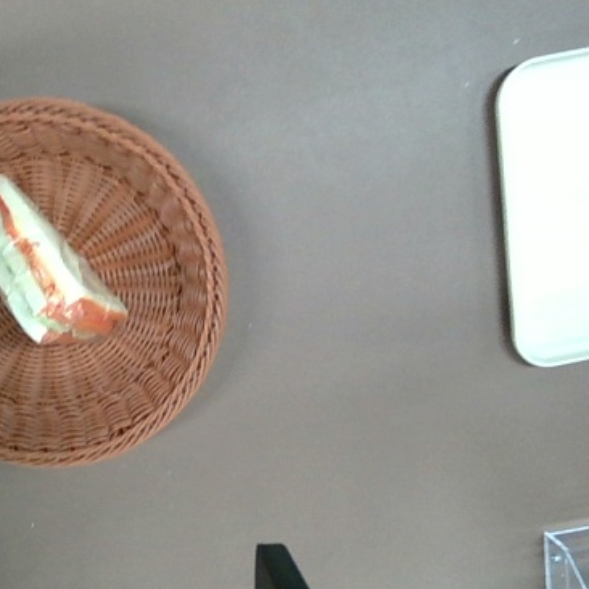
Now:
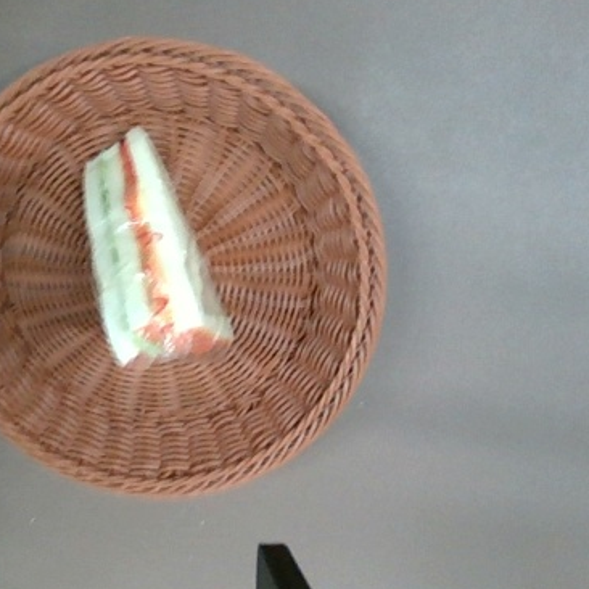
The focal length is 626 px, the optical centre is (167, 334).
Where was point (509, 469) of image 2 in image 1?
[383, 333]
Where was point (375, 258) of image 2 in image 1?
[198, 205]
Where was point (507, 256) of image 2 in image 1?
[306, 171]
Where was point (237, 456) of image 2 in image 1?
[163, 397]
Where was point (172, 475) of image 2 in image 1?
[120, 431]
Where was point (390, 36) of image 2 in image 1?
[151, 46]
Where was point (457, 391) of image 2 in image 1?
[317, 287]
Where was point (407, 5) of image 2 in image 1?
[154, 21]
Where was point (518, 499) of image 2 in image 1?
[402, 354]
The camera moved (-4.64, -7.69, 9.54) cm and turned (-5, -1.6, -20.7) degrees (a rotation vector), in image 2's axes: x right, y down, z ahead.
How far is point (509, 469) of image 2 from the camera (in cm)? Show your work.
In image 1: (383, 333)
Lens distortion: small
With the camera's turn undone = (383, 333) rotated by (5, 1.6, 20.7) degrees = (398, 360)
Shift in x = 398 - 509 = -111 px
Pixels from centre = 398 - 167 = 231 px
Depth = (focal length * move right - pixels from centre * move ahead) / shift = (626 * (-4.64) - 231 * 9.54) / (-111) = (-2904.64 - 2203.74) / (-111) = -5108.38 / (-111) = 46.0 cm
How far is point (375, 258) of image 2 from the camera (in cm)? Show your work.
In image 1: (198, 205)
Lens distortion: small
With the camera's turn undone = (198, 205) rotated by (5, 1.6, 20.7) degrees = (271, 171)
Shift in x = 271 - 375 = -104 px
Pixels from centre = 271 - 167 = 104 px
Depth = (focal length * move right - pixels from centre * move ahead) / shift = (626 * (-4.64) - 104 * 9.54) / (-104) = (-2904.64 - 992.16) / (-104) = -3896.8 / (-104) = 37.5 cm
